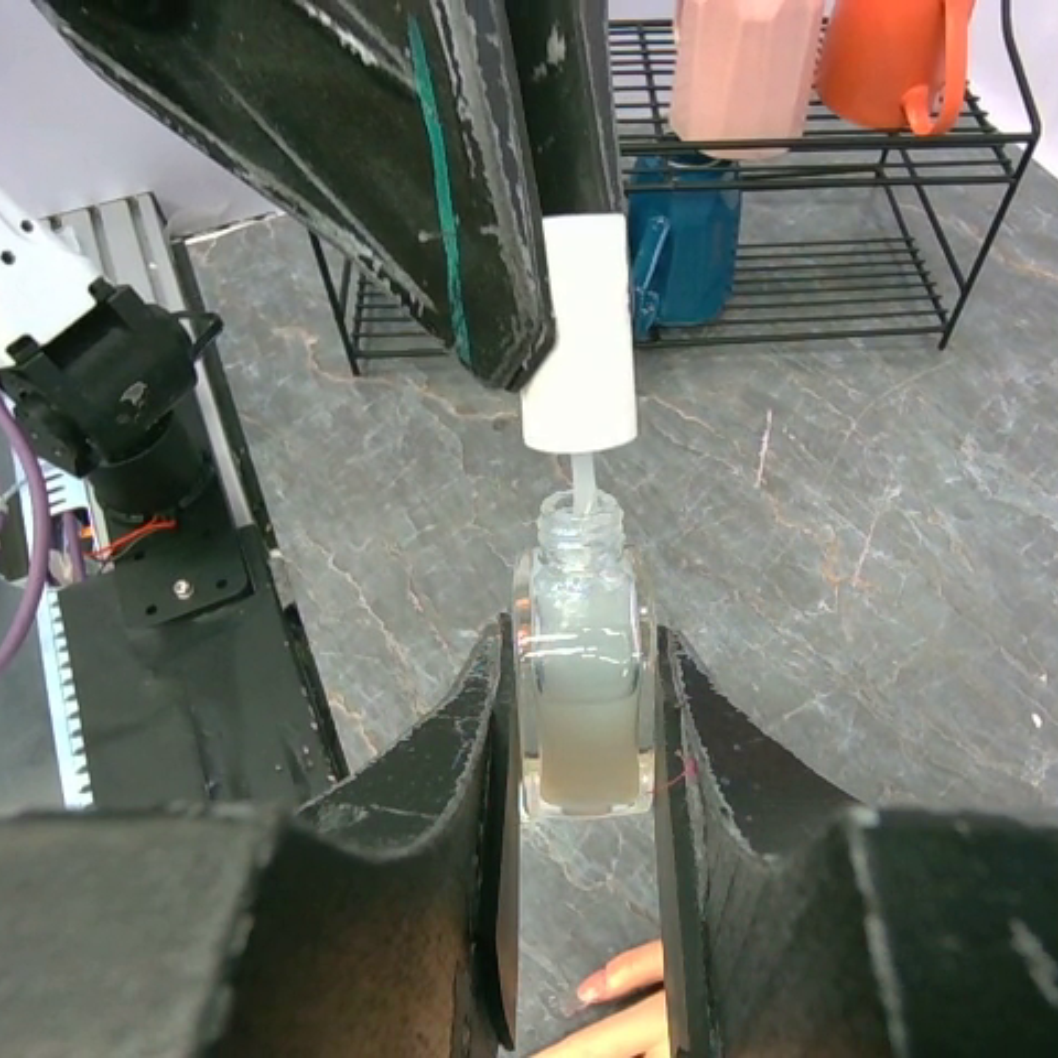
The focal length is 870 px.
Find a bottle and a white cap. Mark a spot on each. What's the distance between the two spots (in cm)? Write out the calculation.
Bottle: at (583, 618), depth ≈ 12.1 cm
White cap: at (578, 397), depth ≈ 11.5 cm
Difference in the image plane ≈ 3.0 cm
Depth difference = 12.1 - 11.5 = 0.6 cm
Total distance = √(difference in the image plane² + depth difference²) = √(3.0² + 0.6²) = 3.1 cm
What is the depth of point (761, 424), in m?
0.586
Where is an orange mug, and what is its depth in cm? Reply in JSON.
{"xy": [891, 54], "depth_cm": 49.5}
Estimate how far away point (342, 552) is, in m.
0.524
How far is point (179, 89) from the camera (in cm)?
11.6
